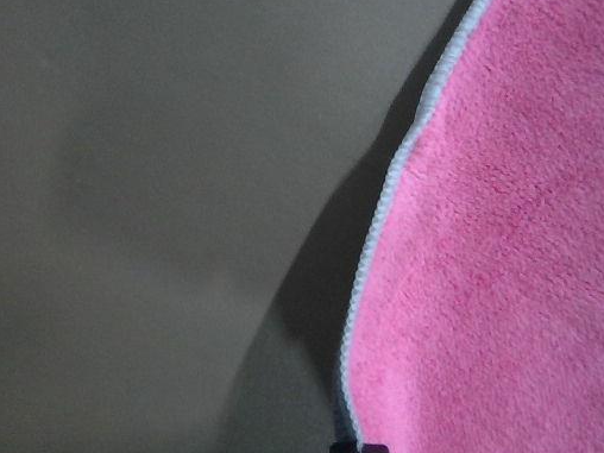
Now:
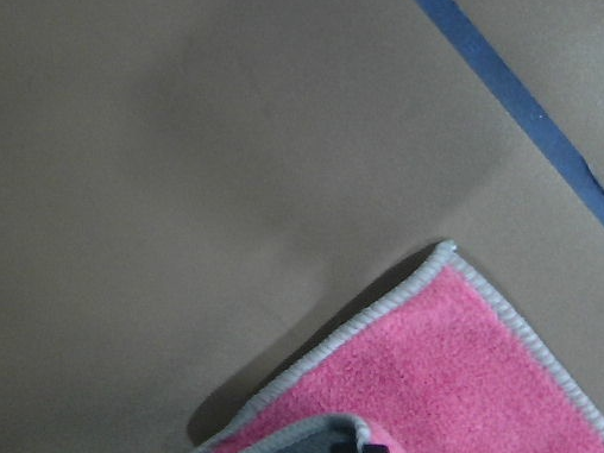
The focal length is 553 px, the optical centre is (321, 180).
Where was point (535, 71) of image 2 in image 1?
out of view
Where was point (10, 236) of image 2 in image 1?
[96, 166]
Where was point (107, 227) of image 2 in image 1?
[181, 129]
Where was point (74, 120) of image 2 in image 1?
[121, 41]
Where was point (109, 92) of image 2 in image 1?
[144, 5]
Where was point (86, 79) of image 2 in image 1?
[120, 1]
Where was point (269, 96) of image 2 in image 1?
out of view
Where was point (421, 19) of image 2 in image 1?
out of view
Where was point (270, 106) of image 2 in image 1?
out of view
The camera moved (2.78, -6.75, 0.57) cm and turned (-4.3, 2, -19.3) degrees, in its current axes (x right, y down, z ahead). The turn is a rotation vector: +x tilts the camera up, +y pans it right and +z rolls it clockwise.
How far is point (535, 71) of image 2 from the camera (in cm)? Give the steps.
Match in image 1: out of view, so can't triangulate
Estimated depth ≈ 19.6 cm
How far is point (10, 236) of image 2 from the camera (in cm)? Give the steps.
Match in image 1: (96, 166)
Lens distortion: small
Without the rotation = (96, 166) rotated by (4.3, -2, 19.3) degrees = (96, 46)
Parallax in y = 46 − 236 = -190 px
Pixels from centre = 46 − 180 = -134 px
Depth = (focal length × move down − pixels from centre × move ahead) / parallax = (553 × (-6.75) − (-134) × 0.57) / (-190) = (-3732.75 − (-76.38)) / (-190) = -3656.37 / (-190) = 19.2 cm
